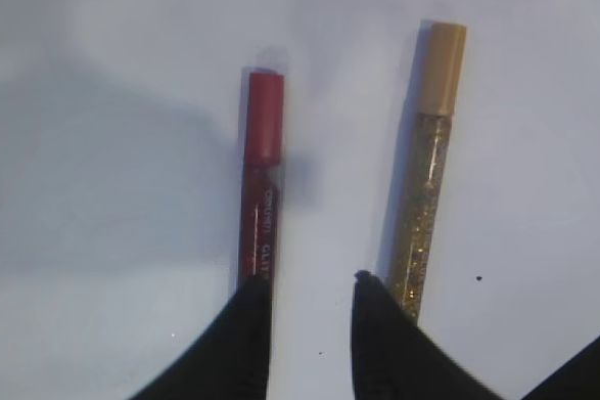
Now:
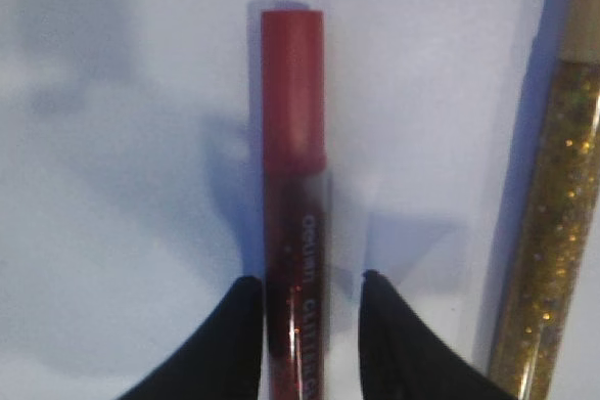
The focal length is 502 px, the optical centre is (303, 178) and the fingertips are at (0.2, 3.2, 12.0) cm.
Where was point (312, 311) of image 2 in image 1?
[268, 252]
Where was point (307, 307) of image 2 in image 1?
[265, 249]
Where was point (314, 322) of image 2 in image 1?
[269, 260]
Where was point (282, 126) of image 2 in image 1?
[257, 139]
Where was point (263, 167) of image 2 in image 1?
[244, 160]
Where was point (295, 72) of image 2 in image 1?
[267, 108]
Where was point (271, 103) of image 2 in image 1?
[252, 125]
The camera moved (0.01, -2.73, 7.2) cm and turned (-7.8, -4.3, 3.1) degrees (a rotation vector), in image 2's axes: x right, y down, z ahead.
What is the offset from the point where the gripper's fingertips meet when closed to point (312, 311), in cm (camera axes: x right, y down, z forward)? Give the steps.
Same point in image 1: (268, 252)
Lens distortion: small
With the camera's turn undone = (268, 252) rotated by (7.8, 4.3, -3.1) degrees = (308, 184)
Shift in y = 184 - 311 = -127 px
Pixels from centre = 184 - 178 = 6 px
Depth = (focal length * move down - pixels from centre * move ahead) / shift = (502 * (-2.73) - 6 * 7.2) / (-127) = (-1370.46 - 43.2) / (-127) = -1413.66 / (-127) = 11.1 cm
Right of the camera = (x - centre x) * depth / focal length = (312 - 303) * 11.1 / 502 = 0.2 cm
Down from the camera = (y - centre y) * depth / focal length = (311 - 178) * 11.1 / 502 = 2.9 cm
From the fingertips = (right, down, depth) - fingertips = (0.2, 2.9, 11.1) - (0.2, 3.2, 12.0) = (0.0, -0.3, -0.9) cm
Between the fingers? yes
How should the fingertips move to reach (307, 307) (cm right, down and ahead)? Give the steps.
Same point in image 1: (265, 249)
Lens distortion: small
With the camera's turn undone = (265, 249) rotated by (7.8, 4.3, -3.1) degrees = (305, 181)
Shift in y = 181 - 307 = -126 px
Pixels from centre = 181 - 178 = 3 px
Depth = (focal length * move down - pixels from centre * move ahead) / shift = (502 * (-2.73) - 3 * 7.2) / (-126) = (-1370.46 - 21.6) / (-126) = -1392.06 / (-126) = 11.0 cm
Right of the camera = (x - centre x) * depth / focal length = (307 - 303) * 11.0 / 502 = 0.1 cm
Down from the camera = (y - centre y) * depth / focal length = (307 - 178) * 11.0 / 502 = 2.8 cm
From the fingertips = (right, down, depth) - fingertips = (0.1, 2.8, 11.0) - (0.2, 3.2, 12.0) = (-0.1, -0.4, -1.0) cm
Between the fingers? yes
